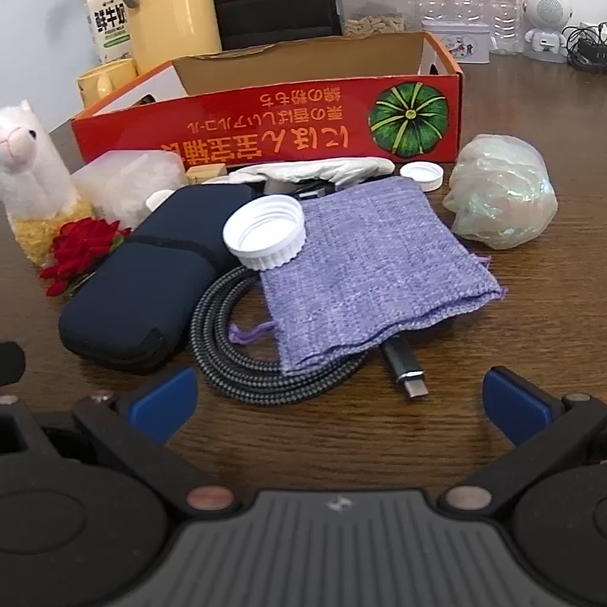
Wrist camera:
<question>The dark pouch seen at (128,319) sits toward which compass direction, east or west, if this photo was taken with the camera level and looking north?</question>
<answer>west</answer>
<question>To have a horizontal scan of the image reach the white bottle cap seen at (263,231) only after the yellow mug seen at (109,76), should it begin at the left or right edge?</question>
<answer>left</answer>
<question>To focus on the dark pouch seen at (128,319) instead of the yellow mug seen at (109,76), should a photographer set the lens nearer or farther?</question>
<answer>nearer</answer>
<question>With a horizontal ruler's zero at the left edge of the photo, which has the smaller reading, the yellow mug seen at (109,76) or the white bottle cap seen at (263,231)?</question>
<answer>the yellow mug</answer>
